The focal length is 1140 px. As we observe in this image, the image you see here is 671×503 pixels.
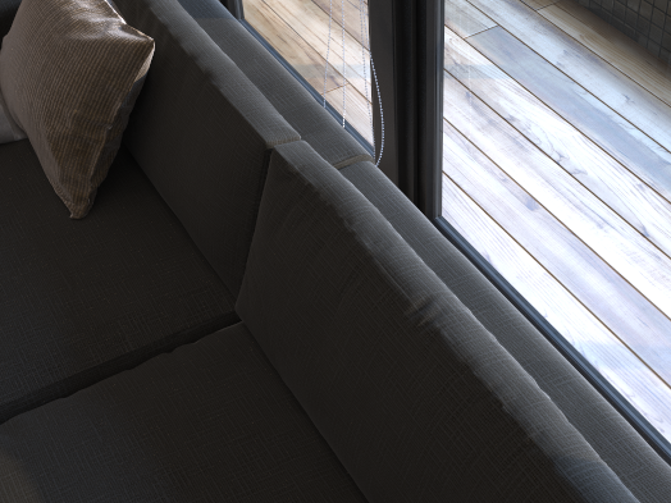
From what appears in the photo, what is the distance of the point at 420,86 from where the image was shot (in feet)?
8.07

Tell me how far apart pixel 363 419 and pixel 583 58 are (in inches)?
28.7

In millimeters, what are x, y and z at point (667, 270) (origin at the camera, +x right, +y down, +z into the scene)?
(552, 33, 1958)

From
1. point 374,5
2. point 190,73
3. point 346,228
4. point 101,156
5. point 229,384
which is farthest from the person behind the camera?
point 374,5

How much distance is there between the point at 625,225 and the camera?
202 cm

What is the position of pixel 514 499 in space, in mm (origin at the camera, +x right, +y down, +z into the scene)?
(220, 307, 1422)

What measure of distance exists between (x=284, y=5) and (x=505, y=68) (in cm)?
101

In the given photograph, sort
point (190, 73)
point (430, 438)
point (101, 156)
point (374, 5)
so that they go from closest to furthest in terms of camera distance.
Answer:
1. point (430, 438)
2. point (190, 73)
3. point (101, 156)
4. point (374, 5)

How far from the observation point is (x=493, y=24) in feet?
7.04

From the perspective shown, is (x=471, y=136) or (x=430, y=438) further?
(x=471, y=136)

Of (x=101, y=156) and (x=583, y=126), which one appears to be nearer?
(x=583, y=126)

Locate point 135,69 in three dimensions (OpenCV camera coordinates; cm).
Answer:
(-38, -34, 212)

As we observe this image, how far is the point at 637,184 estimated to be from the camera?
194 centimetres

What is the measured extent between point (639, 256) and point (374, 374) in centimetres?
62

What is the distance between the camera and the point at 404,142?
2.60m

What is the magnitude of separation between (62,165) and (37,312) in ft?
1.09

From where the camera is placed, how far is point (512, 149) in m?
2.26

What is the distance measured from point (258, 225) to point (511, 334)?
47 centimetres

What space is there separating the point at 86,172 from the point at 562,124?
92 centimetres

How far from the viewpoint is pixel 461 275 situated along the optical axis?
1.78 metres

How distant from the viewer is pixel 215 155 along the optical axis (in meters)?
2.01

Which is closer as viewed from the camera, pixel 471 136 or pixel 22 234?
pixel 22 234

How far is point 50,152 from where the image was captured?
7.38 ft
